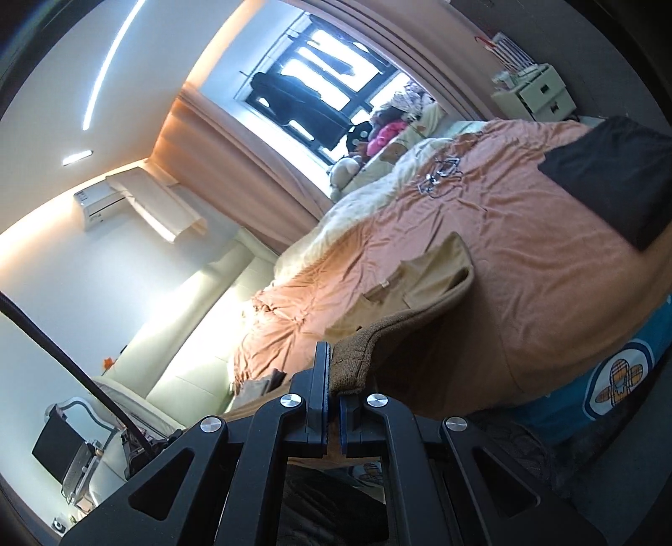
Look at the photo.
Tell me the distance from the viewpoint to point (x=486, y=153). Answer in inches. 25.1 inches
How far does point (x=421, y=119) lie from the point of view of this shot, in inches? 61.9 inches
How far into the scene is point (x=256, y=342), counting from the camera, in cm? 126.6 centimetres
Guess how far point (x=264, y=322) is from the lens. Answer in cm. 141.2 centimetres
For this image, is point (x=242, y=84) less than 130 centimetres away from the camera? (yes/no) no
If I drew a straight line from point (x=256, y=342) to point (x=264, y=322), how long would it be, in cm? 16.7 centimetres
